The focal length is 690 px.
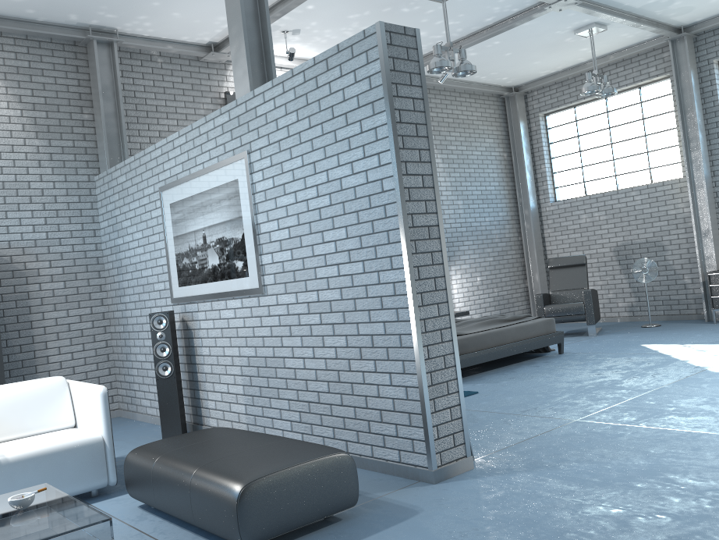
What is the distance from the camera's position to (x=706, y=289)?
9.48 metres

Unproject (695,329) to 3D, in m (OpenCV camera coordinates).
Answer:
(4.22, 0.75, 8.76)

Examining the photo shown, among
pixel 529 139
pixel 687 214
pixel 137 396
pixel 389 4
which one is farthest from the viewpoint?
pixel 529 139

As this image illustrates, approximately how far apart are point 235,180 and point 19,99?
321 cm

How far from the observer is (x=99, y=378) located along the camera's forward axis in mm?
7036

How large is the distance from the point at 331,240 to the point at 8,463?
221 centimetres

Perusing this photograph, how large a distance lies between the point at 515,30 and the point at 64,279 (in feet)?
20.0

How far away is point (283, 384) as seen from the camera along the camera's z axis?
4.74 m

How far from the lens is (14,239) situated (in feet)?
21.7

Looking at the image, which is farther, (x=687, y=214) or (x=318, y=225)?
(x=687, y=214)

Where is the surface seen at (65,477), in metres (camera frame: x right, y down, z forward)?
(-1.71, 1.20, 4.01)

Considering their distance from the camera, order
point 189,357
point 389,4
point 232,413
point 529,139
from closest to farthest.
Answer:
point 232,413 → point 189,357 → point 389,4 → point 529,139

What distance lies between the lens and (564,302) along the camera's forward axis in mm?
9940

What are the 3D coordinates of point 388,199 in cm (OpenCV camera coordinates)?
(16, -39, 379)

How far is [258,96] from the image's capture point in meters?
4.69

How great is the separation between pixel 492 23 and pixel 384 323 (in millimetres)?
5696

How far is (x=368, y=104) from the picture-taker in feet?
12.6

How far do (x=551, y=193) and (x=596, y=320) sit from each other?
2.86m

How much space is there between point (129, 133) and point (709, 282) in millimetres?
7461

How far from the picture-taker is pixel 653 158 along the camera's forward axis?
10304 mm

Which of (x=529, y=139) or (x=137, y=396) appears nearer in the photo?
(x=137, y=396)

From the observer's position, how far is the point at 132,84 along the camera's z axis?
24.7ft

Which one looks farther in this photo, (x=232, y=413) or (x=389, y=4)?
(x=389, y=4)
